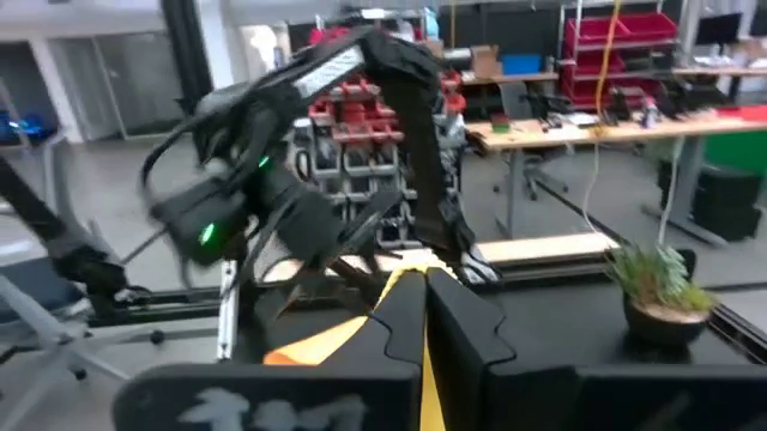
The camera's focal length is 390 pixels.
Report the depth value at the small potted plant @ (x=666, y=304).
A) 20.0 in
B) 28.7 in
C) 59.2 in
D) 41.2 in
A
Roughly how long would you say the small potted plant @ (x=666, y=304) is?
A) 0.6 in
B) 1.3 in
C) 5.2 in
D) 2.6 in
C
